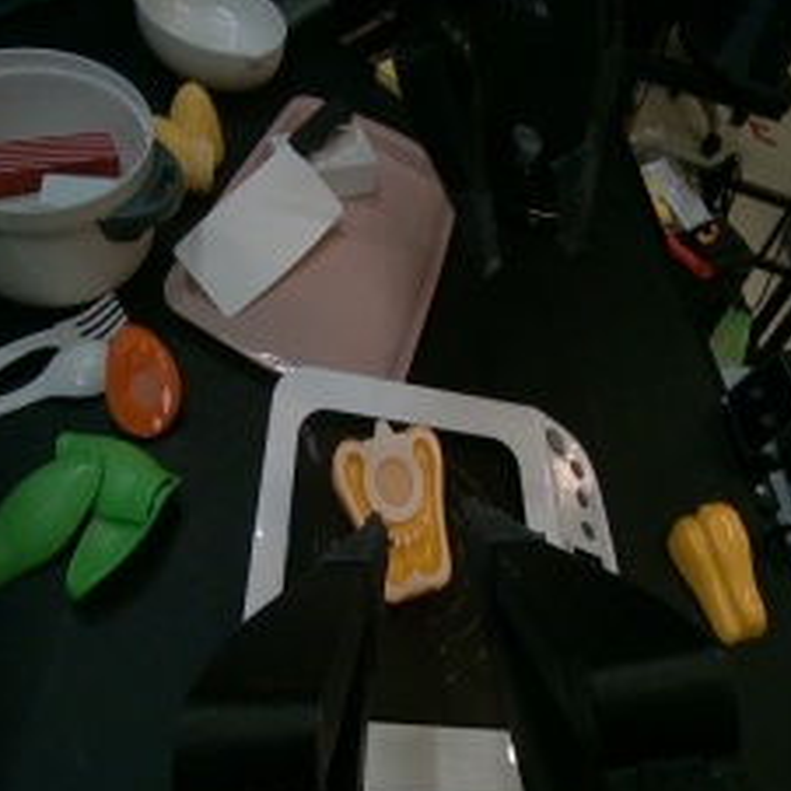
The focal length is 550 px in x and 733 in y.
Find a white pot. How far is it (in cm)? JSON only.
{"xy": [43, 211], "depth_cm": 24.9}
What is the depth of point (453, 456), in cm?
26.1
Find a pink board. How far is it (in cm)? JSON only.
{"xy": [316, 292], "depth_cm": 33.8}
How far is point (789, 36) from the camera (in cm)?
62.7
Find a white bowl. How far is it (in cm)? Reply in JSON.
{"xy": [211, 29], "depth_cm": 43.0}
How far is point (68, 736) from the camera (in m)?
0.21
